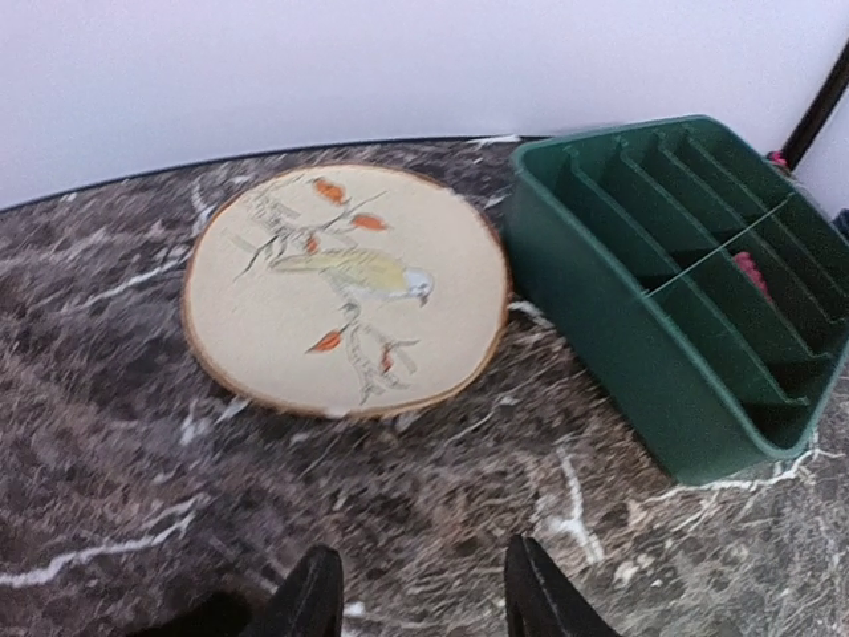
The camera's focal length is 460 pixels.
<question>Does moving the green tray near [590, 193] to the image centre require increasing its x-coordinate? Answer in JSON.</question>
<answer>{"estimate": "no"}</answer>
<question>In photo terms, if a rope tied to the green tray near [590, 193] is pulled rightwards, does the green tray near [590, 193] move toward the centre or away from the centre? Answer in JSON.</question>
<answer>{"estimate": "away from the centre"}</answer>
